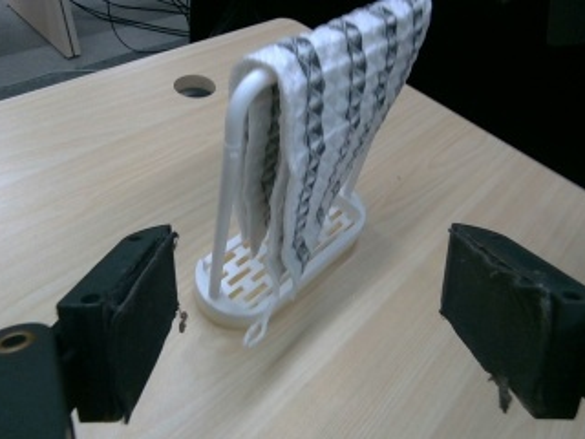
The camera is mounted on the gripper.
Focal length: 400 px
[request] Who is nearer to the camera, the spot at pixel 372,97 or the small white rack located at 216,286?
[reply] the spot at pixel 372,97
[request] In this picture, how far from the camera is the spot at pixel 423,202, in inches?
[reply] 16.0 inches
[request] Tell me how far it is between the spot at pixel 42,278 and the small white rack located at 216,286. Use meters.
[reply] 0.133 meters
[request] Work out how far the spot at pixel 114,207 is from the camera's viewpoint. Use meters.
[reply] 0.331 meters
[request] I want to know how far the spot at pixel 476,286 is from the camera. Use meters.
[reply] 0.086 meters
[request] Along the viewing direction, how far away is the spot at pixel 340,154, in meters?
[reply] 0.212 meters
